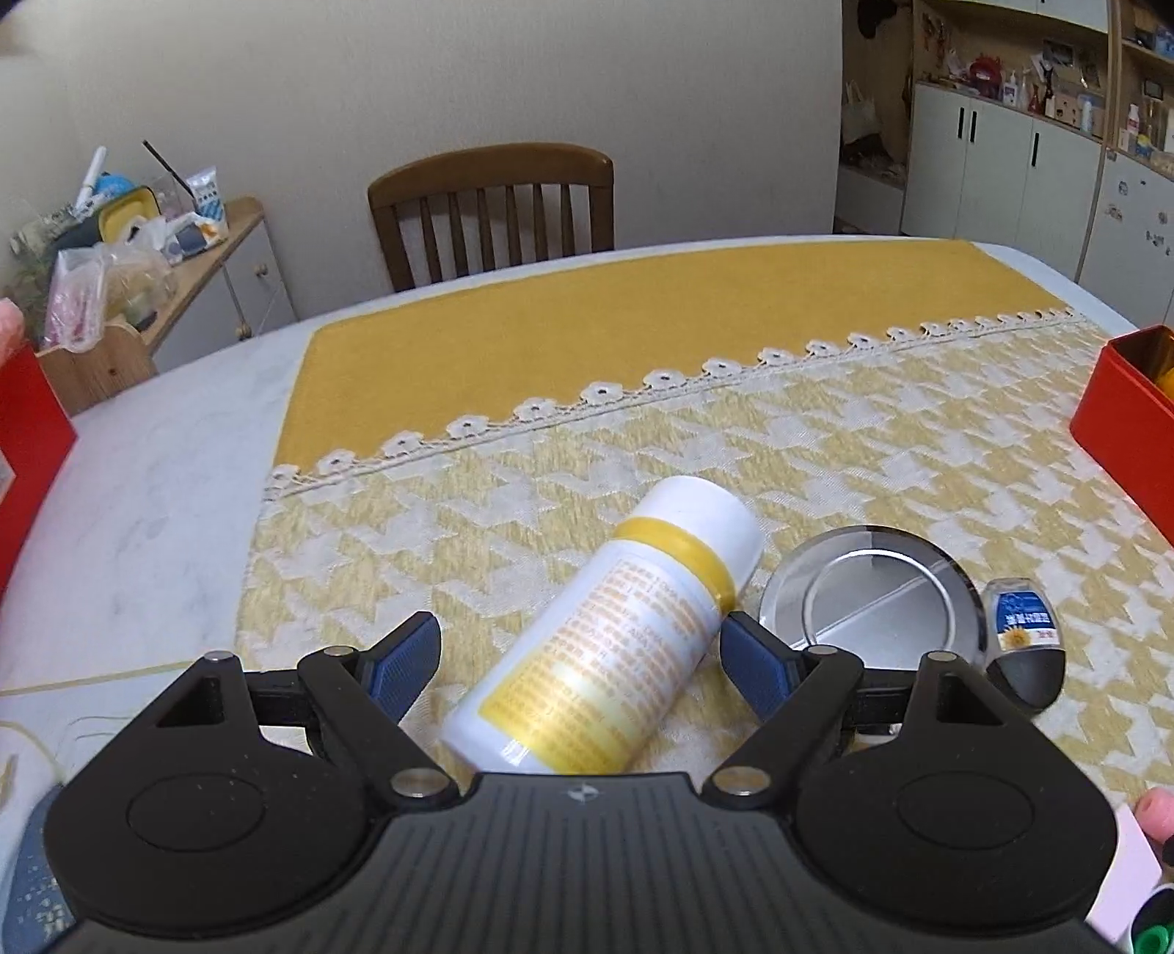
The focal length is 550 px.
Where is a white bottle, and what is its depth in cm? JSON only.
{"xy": [596, 671], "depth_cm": 12.7}
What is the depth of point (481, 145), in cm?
87.2
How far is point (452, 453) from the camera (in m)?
0.26
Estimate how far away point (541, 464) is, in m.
0.25
